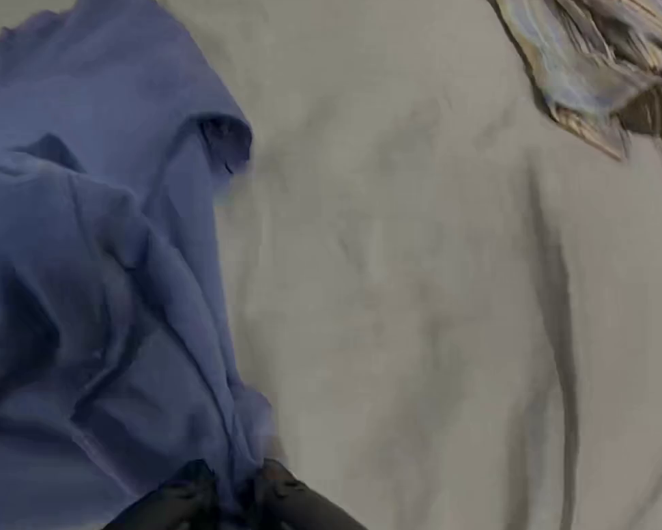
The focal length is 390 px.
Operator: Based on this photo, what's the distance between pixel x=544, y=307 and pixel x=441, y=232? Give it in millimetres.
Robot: 57 mm
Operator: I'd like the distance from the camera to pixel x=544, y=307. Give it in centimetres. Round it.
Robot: 16 cm
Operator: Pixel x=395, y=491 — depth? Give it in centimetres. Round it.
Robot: 11 cm
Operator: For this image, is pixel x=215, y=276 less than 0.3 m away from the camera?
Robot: Yes
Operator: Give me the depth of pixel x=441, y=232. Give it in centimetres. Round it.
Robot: 17 cm
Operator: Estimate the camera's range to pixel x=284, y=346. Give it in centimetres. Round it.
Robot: 13 cm
